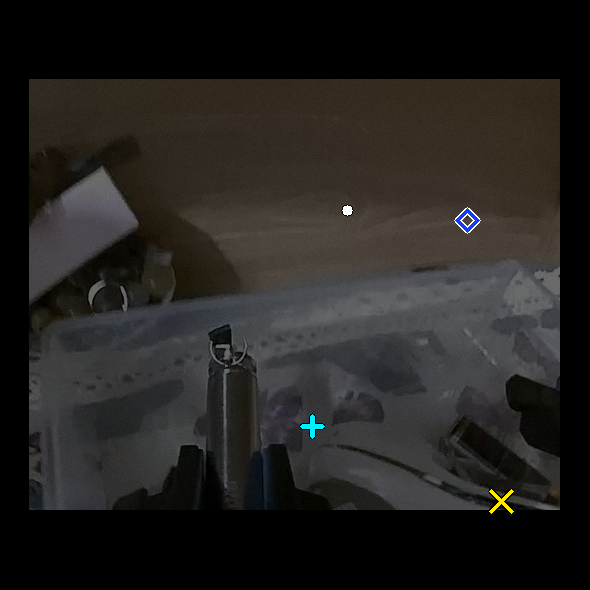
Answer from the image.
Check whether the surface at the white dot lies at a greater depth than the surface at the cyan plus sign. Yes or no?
yes
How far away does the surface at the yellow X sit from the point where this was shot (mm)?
158 millimetres
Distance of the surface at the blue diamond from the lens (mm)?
393 millimetres
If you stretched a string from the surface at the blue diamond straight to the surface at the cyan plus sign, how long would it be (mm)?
270 millimetres
